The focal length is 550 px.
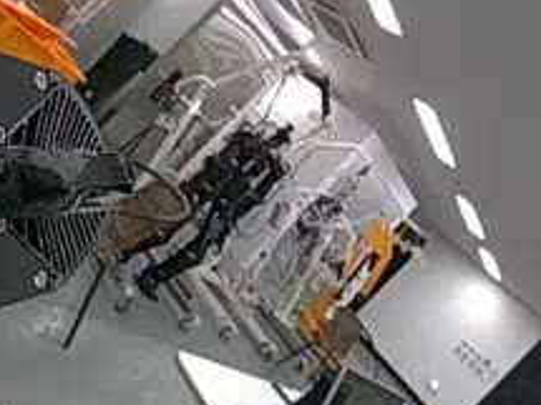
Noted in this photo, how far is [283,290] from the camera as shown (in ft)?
18.50

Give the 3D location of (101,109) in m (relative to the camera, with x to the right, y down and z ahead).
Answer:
(-1.571, -0.874, 5.077)

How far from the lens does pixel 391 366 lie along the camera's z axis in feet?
26.25

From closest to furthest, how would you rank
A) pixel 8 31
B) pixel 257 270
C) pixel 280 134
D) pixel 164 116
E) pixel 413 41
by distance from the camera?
pixel 8 31 < pixel 280 134 < pixel 164 116 < pixel 413 41 < pixel 257 270

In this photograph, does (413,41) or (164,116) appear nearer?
(164,116)

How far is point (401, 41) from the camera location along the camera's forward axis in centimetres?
472.5

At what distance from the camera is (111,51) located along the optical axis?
556.0 centimetres

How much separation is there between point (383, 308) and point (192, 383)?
292.30 inches

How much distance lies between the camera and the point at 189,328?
138.06 inches

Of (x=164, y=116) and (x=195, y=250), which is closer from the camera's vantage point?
(x=195, y=250)

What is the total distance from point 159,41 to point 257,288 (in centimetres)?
267.1

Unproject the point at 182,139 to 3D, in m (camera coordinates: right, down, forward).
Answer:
(-0.653, -0.473, 4.061)

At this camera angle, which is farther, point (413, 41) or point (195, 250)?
point (413, 41)

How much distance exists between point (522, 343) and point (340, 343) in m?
4.48

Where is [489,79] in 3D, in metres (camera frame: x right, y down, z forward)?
(1.632, -0.923, 4.002)

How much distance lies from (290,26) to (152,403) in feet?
15.92

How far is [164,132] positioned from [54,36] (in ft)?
8.32

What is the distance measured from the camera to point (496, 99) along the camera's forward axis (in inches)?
164.06

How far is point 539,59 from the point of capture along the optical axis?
3.31 meters

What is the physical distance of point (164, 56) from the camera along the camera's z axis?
17.248 feet

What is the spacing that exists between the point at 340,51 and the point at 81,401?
498.2 cm

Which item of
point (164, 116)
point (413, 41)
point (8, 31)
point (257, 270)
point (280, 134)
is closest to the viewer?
point (8, 31)

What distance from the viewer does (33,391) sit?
1921 millimetres
